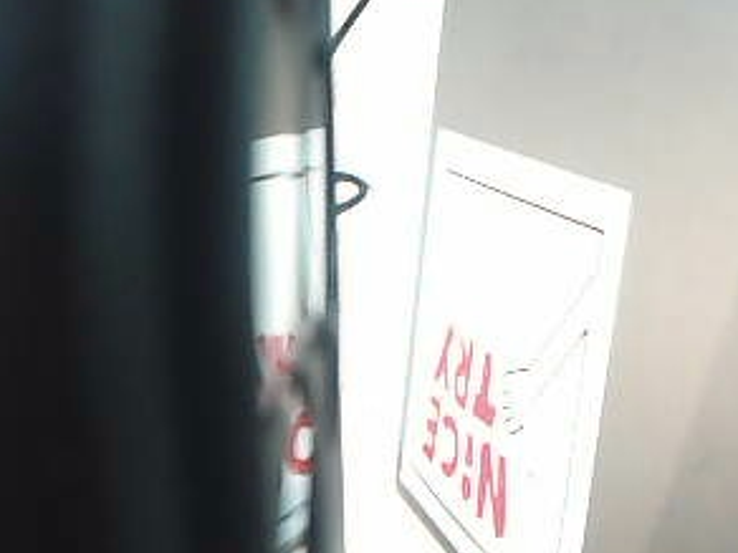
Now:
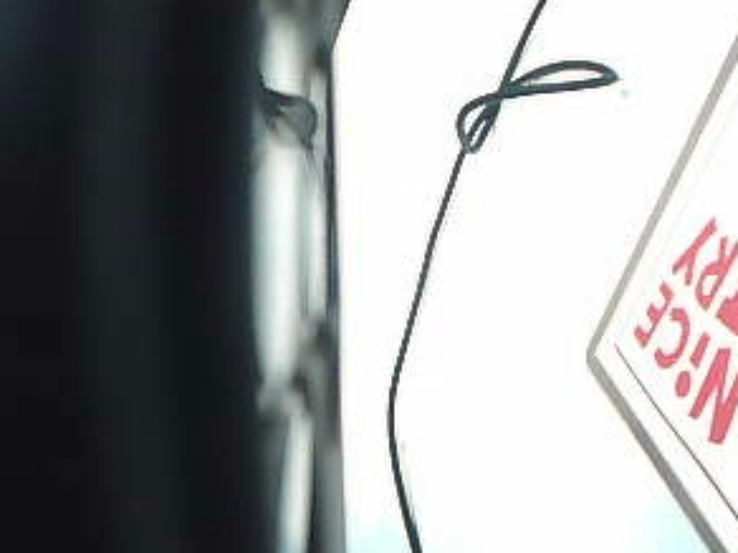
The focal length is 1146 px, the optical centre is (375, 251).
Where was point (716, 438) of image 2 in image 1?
[499, 532]
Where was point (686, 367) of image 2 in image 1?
[464, 470]
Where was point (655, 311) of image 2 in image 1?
[432, 424]
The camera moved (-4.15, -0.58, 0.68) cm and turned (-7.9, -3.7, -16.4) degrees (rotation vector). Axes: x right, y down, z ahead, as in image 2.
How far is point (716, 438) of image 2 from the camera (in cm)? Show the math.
Same point in image 1: (499, 532)
Lens distortion: small
Corrected for the turn = (499, 532) rotated by (7.9, 3.7, 16.4) degrees = (508, 406)
Disparity in x = 508 - 716 = -208 px
Pixels from centre = 508 - 375 = 133 px
Depth = (focal length * move right - pixels from centre * move ahead) / disparity = (1146 * (-4.15) - 133 * 0.68) / (-208) = (-4755.9 - 90.44) / (-208) = -4846.34 / (-208) = 23.3 cm
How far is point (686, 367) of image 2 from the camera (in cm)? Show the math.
Same point in image 1: (464, 470)
Lens distortion: small
Corrected for the turn = (464, 470) rotated by (7.9, 3.7, 16.4) degrees = (493, 339)
Disparity in x = 493 - 686 = -193 px
Pixels from centre = 493 - 375 = 118 px
Depth = (focal length * move right - pixels from centre * move ahead) / disparity = (1146 * (-4.15) - 118 * 0.68) / (-193) = (-4755.9 - 80.24) / (-193) = -4836.14 / (-193) = 25.1 cm
